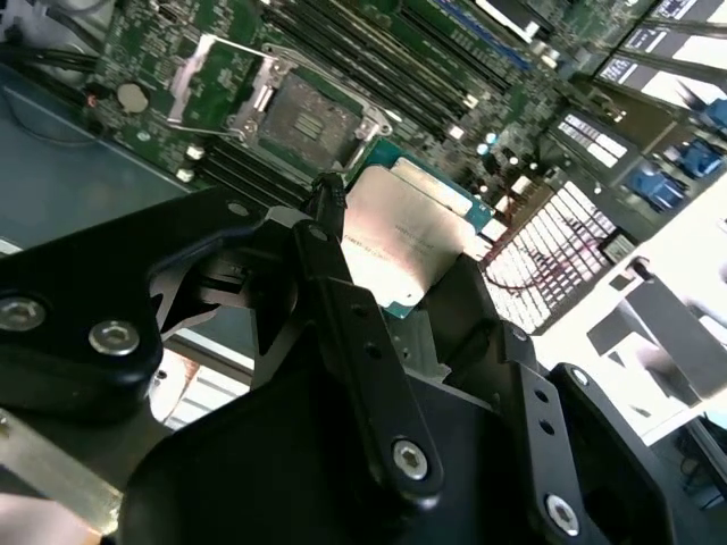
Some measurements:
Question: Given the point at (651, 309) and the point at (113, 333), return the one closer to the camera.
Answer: point at (113, 333)

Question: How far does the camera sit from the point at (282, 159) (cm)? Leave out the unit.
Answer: 33.6

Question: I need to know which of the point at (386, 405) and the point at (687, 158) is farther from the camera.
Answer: point at (687, 158)

